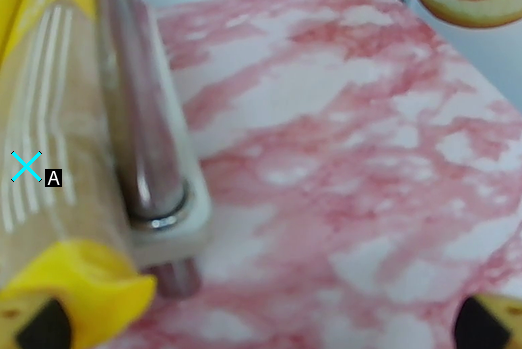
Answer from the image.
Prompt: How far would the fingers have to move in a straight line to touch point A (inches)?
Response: 3.1 inches.

